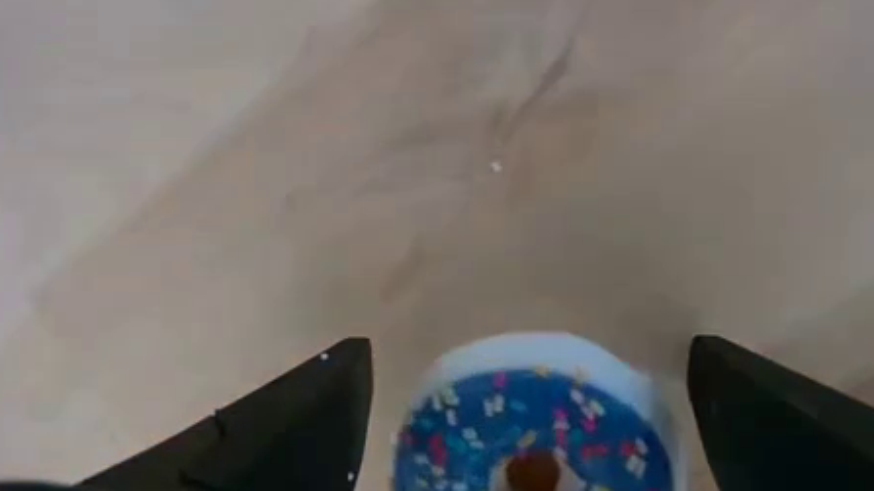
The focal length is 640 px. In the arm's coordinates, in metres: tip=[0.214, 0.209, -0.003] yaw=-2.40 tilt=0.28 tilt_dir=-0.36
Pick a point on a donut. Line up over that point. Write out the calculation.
Donut: pixel (540, 460)
Going straight down, the gripper lands at: (536, 370)
Error right in the image ~ 0.001 m
Error up in the image ~ -0.011 m
Image right, in the arm's axes = (cos(yaw), sin(yaw)) = (cos(-2.40), sin(-2.40)) = (-0.737, -0.675)
Image up, in the arm's axes = (-sin(yaw), cos(yaw)) = (0.675, -0.737)
Move = error right * image right + error up * image up = 0.001 * (-0.737, -0.675) + (-0.011) * (0.675, -0.737) = (-0.008, 0.007) m
Goal = tip + move = (0.214, 0.209) + (-0.008, 0.007) = (0.206, 0.216) m
Distance to move = sqrt((-0.008)**2 + 0.007**2) = 0.011 m
Lined up before the move (within 0.02 m)? 0.011 < 0.02, so yes
